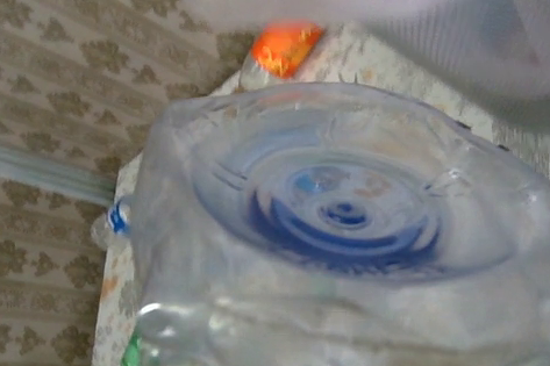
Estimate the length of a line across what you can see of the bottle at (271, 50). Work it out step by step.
Actual size ~ 6.0 cm
Edge pixels: (256, 39), (297, 69)
Size in the image = sqrt((297 - 256)**2 + (69 - 39)**2) = 51 px
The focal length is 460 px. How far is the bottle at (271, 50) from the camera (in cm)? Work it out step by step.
Depth = focal length * actual size / size in the image = 460 * 6.0 / 51 = 54.1 cm
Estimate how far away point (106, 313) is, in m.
0.806
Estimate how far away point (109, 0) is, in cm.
57.4
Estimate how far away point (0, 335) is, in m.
0.772
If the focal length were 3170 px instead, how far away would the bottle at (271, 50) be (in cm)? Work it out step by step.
Depth = focal length * actual size / size in the image = 3170 * 6.0 / 51 = 372.9 cm
